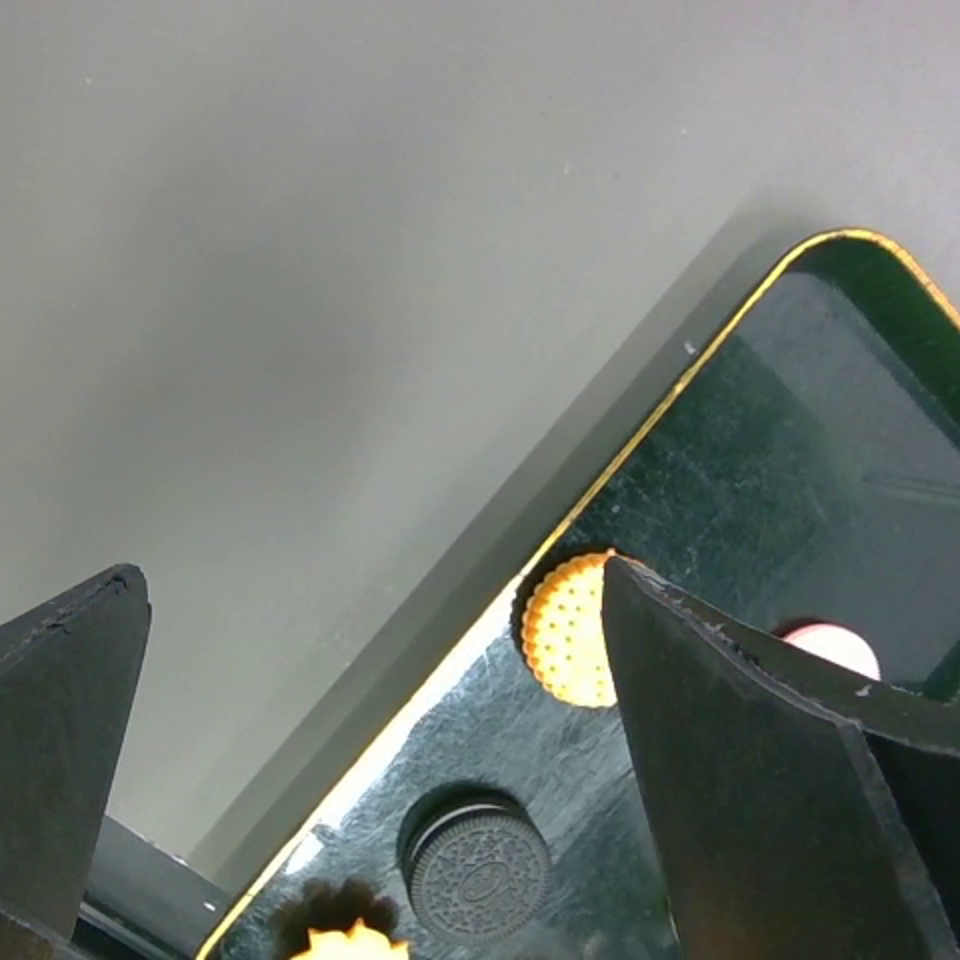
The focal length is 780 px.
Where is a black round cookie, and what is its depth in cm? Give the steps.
Pixel: (479, 861)
Edges: (412, 908), (537, 833)
Apparent span = √((537 − 412)² + (908 − 833)²) = 146 px
Physical span ≈ 4.5 cm
Depth = focal length × physical span / apparent span = 780 × 4.5 / 146 = 24.0 cm
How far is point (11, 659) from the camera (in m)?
0.096
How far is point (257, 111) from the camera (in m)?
0.216
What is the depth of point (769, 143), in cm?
24.2
